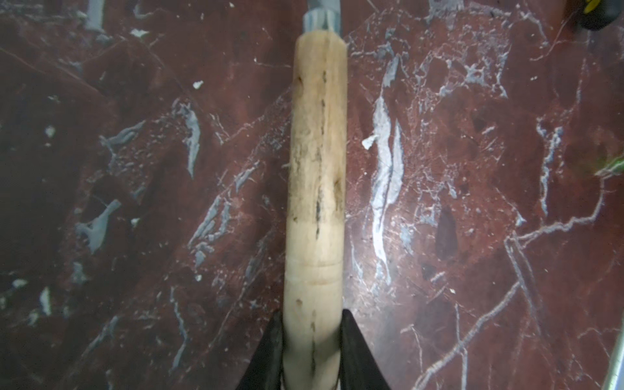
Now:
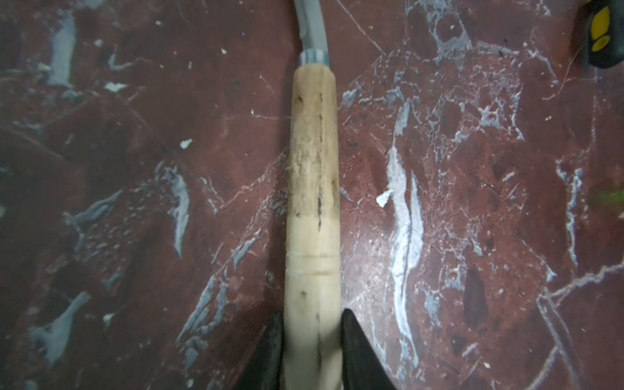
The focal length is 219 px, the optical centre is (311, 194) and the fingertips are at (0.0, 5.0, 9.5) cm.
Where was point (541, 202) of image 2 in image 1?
[517, 156]
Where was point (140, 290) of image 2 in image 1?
[160, 201]
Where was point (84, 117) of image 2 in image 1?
[115, 58]
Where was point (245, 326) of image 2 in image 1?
[245, 238]
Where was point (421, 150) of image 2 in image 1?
[406, 101]
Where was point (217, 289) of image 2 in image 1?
[222, 206]
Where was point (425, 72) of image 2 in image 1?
[415, 29]
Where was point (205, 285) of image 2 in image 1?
[212, 203]
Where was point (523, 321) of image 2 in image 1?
[490, 257]
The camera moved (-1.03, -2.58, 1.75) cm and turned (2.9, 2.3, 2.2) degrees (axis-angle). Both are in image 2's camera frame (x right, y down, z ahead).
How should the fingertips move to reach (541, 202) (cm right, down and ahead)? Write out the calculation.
Match in image 1: (517, 156)
Lens distortion: small
Without the rotation = (517, 156) rotated by (-2.9, -2.3, -2.2) degrees = (498, 161)
Shift in x = 498 - 541 = -43 px
Pixels from centre = 498 - 311 = 187 px
Depth = (focal length × move right - pixels from centre × move ahead) / shift = (219 × (-1.03) - 187 × 1.75) / (-43) = (-225.57 - 327.25) / (-43) = -552.82 / (-43) = 12.9 cm
Right of the camera = (x - centre x) × depth / focal length = (541 - 311) × 12.9 / 219 = 13.5 cm
Down from the camera = (y - centre y) × depth / focal length = (202 - 194) × 12.9 / 219 = 0.5 cm
Offset = (right, down, depth) - fingertips = (13.5, 0.5, 12.9) - (0.0, 5.0, 9.5) = (13.5, -4.5, 3.4) cm
Between the fingers? no
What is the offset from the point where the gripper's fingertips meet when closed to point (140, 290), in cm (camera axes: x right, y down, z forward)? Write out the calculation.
Match in image 1: (160, 201)
Lens distortion: small, but non-square pixels can throw off triangulation
Estimated depth ≈ 9.3 cm
Right of the camera ≈ -7.3 cm
Down from the camera ≈ 3.8 cm
Offset = (right, down, depth) - fingertips = (-7.3, 3.8, 9.3) - (0.0, 5.0, 9.5) = (-7.3, -1.2, -0.2) cm
Between the fingers? no
